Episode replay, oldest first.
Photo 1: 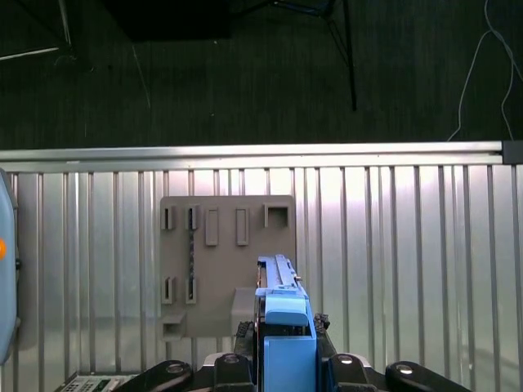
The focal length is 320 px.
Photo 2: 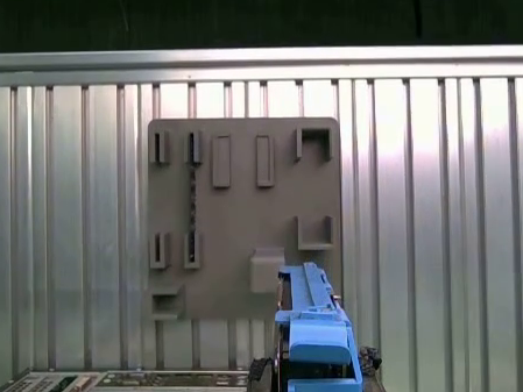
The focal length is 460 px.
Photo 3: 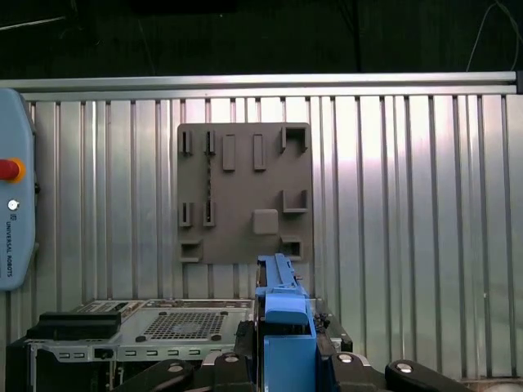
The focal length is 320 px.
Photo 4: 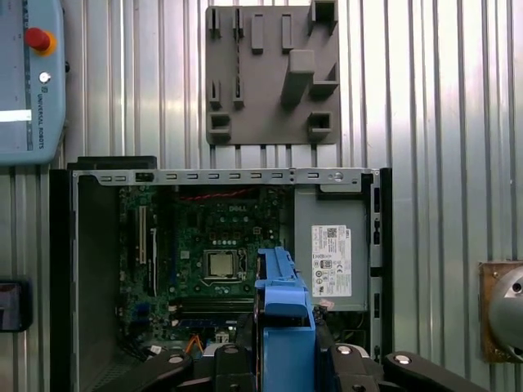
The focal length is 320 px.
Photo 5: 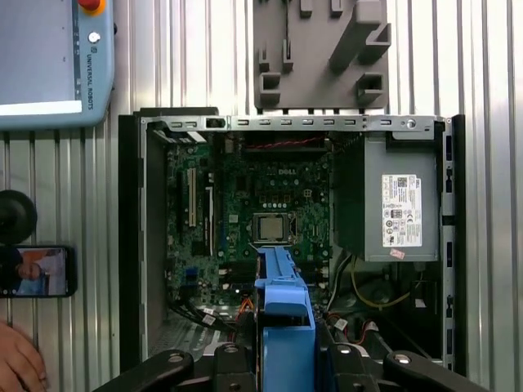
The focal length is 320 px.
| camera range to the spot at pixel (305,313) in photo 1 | 13.4 cm. |
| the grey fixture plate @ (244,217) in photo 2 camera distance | 49.8 cm. |
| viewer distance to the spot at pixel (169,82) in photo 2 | 51.1 cm. |
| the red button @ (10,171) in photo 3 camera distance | 44.3 cm. |
